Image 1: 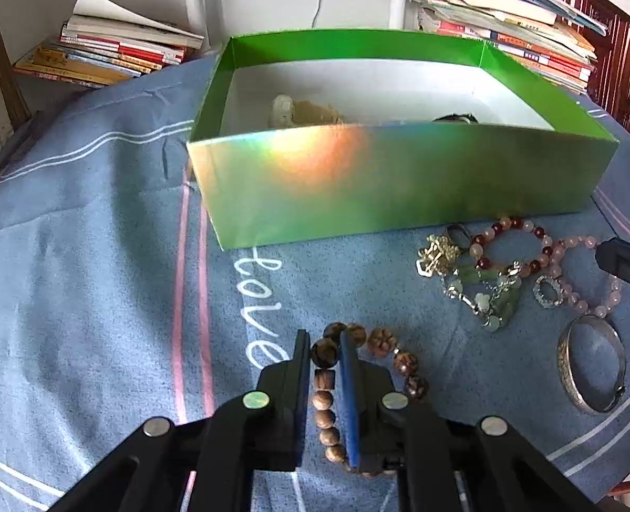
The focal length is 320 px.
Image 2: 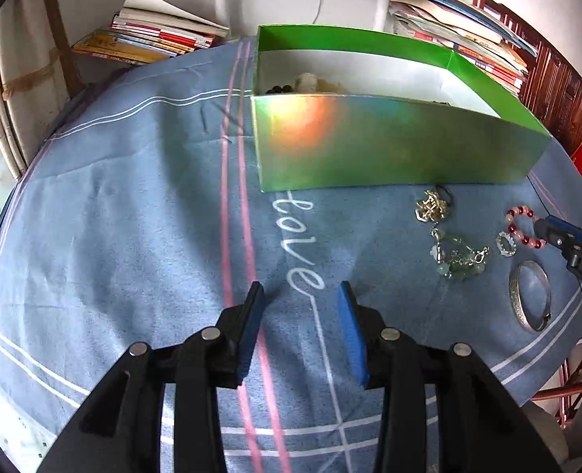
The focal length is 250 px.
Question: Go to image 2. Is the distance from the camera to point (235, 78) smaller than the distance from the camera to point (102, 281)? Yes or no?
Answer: no

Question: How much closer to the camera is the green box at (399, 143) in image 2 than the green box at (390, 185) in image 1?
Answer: 2.3 centimeters

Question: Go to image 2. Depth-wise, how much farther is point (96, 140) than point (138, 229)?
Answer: approx. 6.5 centimeters

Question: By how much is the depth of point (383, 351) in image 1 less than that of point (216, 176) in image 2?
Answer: 3.5 centimeters

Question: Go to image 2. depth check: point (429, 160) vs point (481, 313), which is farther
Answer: point (429, 160)

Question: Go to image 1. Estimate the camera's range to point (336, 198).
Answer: approx. 15.9 centimeters

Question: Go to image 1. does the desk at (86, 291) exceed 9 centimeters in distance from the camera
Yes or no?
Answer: yes

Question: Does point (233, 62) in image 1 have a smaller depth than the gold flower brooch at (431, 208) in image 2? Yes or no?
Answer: no

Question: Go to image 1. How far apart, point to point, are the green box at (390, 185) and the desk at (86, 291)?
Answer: approx. 19.1 centimeters

